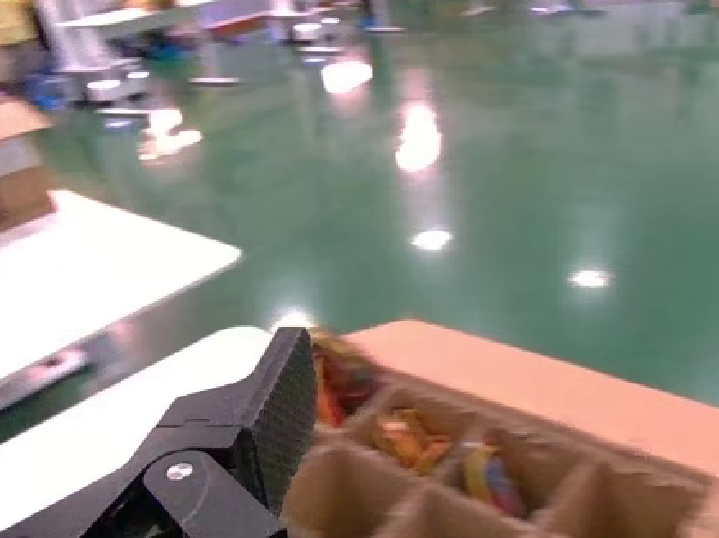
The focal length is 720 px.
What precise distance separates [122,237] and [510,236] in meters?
1.54

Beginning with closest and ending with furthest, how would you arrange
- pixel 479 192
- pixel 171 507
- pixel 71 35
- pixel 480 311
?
pixel 171 507, pixel 480 311, pixel 479 192, pixel 71 35

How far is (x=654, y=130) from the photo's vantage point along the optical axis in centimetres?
349.4

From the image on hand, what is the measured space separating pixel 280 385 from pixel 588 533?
44.1 cm

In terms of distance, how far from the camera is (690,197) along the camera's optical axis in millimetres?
2788

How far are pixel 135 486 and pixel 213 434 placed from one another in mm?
13

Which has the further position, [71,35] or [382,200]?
[71,35]

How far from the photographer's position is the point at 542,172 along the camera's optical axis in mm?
3264

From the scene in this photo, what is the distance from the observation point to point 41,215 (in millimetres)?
1850

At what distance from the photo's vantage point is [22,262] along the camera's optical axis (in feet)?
5.47

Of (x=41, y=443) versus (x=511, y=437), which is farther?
(x=41, y=443)

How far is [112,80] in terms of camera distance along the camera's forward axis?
18.197 feet

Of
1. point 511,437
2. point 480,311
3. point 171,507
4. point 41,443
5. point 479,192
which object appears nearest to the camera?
point 171,507

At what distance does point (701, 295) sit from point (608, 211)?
734mm

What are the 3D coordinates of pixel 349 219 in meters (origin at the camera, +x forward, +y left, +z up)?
(3.172, 0.028, 0.210)

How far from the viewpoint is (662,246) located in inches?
97.71

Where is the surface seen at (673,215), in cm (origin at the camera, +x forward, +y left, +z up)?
(268.6, -124.7, 22.1)

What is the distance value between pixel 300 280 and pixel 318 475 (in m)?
2.19

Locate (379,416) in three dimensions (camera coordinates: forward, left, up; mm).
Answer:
(605, -18, -125)

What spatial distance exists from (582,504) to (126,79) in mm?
5606

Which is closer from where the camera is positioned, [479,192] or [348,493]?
[348,493]

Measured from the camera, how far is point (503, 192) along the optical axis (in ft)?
10.39

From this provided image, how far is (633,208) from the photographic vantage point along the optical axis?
2794 mm
